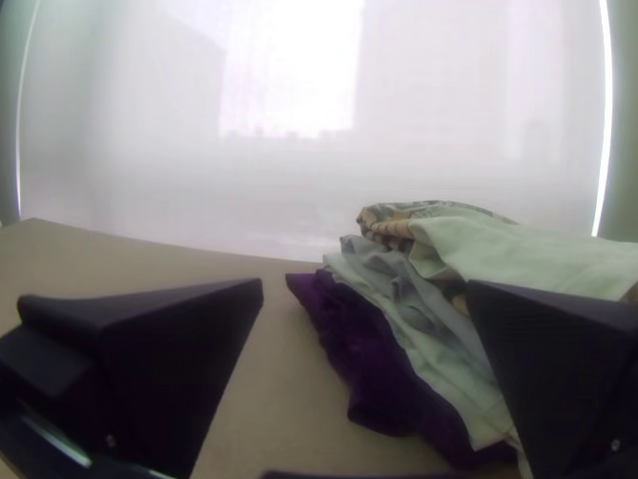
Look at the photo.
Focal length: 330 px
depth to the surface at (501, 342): 8 cm
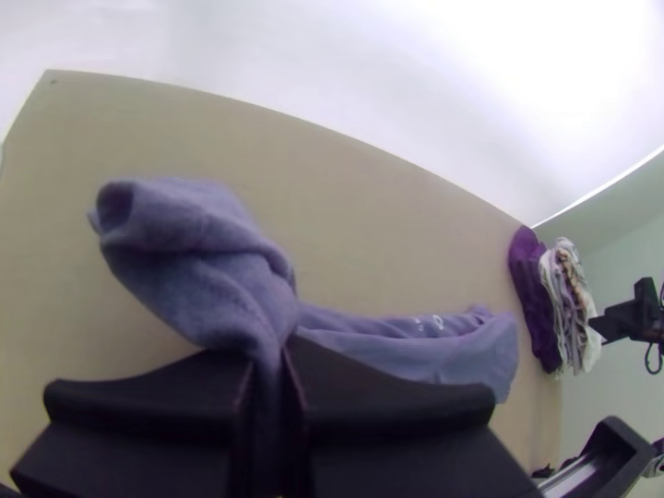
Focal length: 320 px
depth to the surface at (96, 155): 24 cm
